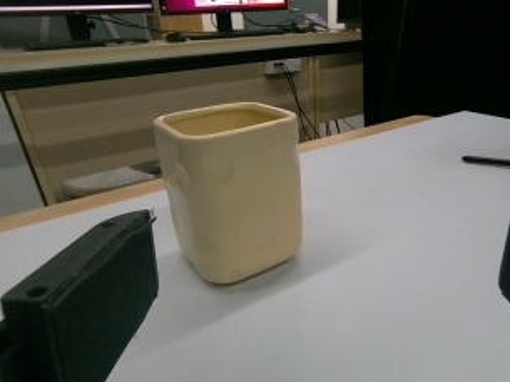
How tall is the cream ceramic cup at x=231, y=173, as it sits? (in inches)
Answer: It's 4.3 inches tall.
